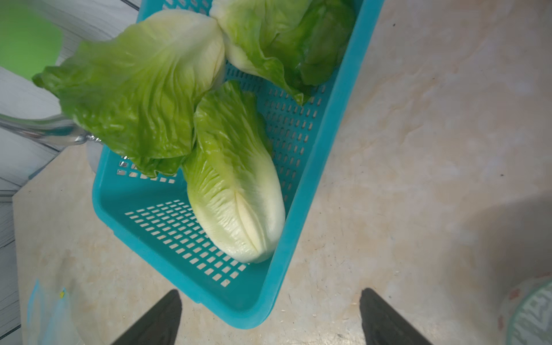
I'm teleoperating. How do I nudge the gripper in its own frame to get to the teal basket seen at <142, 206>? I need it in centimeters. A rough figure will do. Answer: Left 17 cm, down 5 cm, forward 14 cm
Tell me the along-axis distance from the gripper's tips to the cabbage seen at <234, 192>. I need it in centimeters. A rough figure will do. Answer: 10 cm
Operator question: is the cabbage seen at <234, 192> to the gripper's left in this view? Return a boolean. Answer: True
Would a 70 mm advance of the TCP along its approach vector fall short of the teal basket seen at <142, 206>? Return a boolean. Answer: True
